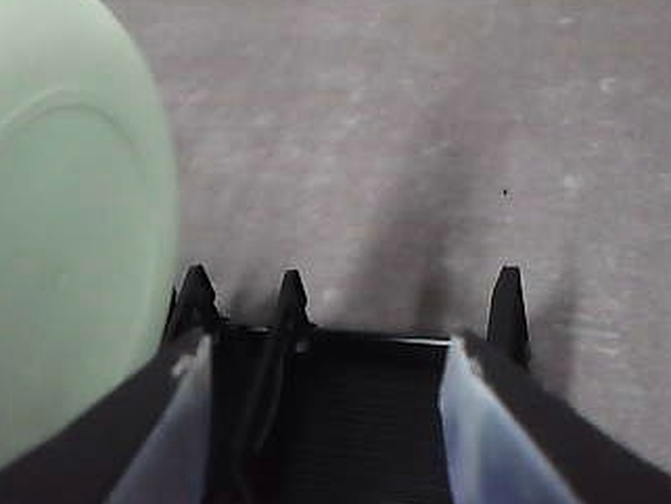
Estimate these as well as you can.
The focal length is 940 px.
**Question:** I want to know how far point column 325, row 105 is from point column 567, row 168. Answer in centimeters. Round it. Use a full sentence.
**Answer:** A straight line from point column 325, row 105 to point column 567, row 168 would be 18 cm long.

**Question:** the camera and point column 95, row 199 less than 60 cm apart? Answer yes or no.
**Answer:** Yes

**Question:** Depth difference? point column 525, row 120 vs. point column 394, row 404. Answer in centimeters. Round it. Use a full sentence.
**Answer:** Relative to the camera, point column 525, row 120 is deeper than point column 394, row 404 by 11 cm.

